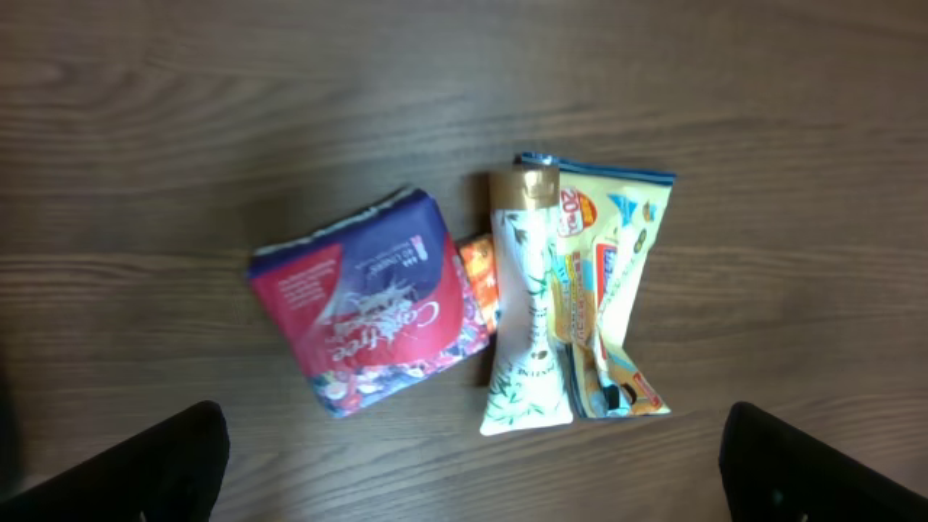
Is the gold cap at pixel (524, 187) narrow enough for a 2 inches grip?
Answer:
yep
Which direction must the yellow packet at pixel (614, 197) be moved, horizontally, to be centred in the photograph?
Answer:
left
